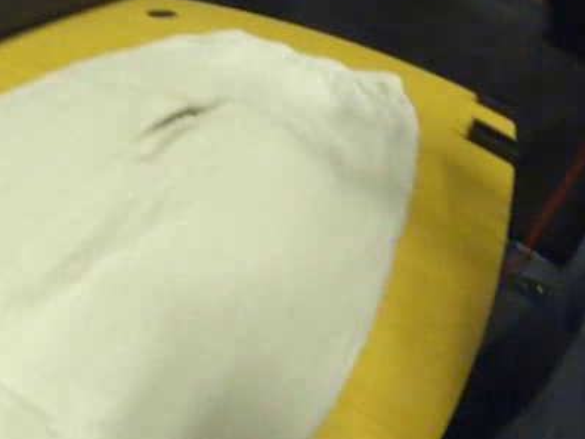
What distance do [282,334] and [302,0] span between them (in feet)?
2.597

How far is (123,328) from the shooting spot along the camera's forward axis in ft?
0.754

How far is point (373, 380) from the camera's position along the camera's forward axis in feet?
0.816

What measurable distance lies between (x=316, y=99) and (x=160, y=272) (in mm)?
345

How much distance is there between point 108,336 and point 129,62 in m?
0.434

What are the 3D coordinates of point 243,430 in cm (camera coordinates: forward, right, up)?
(20.5, -1.8, -11.2)

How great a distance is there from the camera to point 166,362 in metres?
0.221

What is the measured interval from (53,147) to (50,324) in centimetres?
20.3

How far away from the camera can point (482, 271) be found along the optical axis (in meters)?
0.360

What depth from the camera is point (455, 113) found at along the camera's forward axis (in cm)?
64.2

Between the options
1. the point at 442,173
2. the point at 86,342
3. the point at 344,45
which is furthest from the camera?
the point at 344,45

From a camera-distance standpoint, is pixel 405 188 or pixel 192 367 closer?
pixel 192 367

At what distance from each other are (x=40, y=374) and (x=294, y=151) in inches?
11.68

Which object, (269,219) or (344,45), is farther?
(344,45)

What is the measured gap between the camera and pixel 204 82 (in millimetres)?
517

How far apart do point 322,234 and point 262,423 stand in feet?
0.527

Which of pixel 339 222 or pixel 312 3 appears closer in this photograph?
pixel 339 222

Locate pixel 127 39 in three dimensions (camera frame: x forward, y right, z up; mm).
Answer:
(604, -203, 298)

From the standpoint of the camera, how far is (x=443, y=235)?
0.380m

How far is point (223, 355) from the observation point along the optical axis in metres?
0.234

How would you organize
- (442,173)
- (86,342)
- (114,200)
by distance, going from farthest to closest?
(442,173), (114,200), (86,342)

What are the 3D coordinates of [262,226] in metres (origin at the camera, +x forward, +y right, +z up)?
(0.324, -0.021, -0.006)

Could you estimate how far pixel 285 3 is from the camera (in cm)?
82.4
